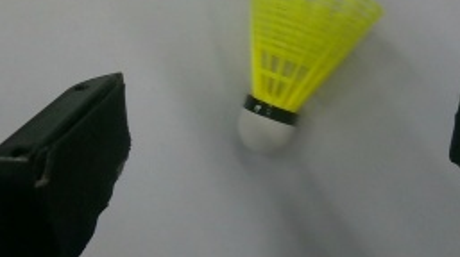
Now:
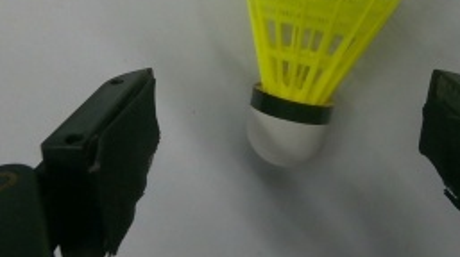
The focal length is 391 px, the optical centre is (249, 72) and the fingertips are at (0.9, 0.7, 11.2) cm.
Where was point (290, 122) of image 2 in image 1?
[270, 120]
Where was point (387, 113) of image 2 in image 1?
[338, 129]
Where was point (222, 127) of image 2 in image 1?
[218, 121]
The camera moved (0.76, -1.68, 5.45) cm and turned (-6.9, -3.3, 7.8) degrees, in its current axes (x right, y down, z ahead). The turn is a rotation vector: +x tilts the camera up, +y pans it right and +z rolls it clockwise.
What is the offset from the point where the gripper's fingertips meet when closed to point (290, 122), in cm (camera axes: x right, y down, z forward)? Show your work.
Match in image 1: (270, 120)
Lens distortion: small
Without the rotation = (270, 120) rotated by (6.9, 3.3, -7.8) degrees = (296, 68)
Parallax in y = 68 - 122 = -54 px
Pixels from centre = 68 - 72 = -4 px
Depth = (focal length * move down - pixels from centre * move ahead) / parallax = (391 * (-1.68) - (-4) * 5.45) / (-54) = (-656.88 - (-21.8)) / (-54) = -635.08 / (-54) = 11.8 cm
Right of the camera = (x - centre x) * depth / focal length = (290 - 249) * 11.8 / 391 = 1.2 cm
Down from the camera = (y - centre y) * depth / focal length = (122 - 72) * 11.8 / 391 = 1.5 cm
Offset = (right, down, depth) - fingertips = (1.2, 1.5, 11.8) - (0.9, 0.7, 11.2) = (0.3, 0.8, 0.6) cm
Between the fingers? yes
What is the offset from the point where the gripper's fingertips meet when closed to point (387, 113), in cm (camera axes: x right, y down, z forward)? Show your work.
Match in image 1: (338, 129)
Lens distortion: small
Without the rotation = (338, 129) rotated by (6.9, 3.3, -7.8) degrees = (365, 68)
Parallax in y = 68 - 113 = -45 px
Pixels from centre = 68 - 72 = -4 px
Depth = (focal length * move down - pixels from centre * move ahead) / parallax = (391 * (-1.68) - (-4) * 5.45) / (-45) = (-656.88 - (-21.8)) / (-45) = -635.08 / (-45) = 14.1 cm
Right of the camera = (x - centre x) * depth / focal length = (387 - 249) * 14.1 / 391 = 5.0 cm
Down from the camera = (y - centre y) * depth / focal length = (113 - 72) * 14.1 / 391 = 1.5 cm
Offset = (right, down, depth) - fingertips = (5.0, 1.5, 14.1) - (0.9, 0.7, 11.2) = (4.1, 0.8, 2.9) cm
Between the fingers? no
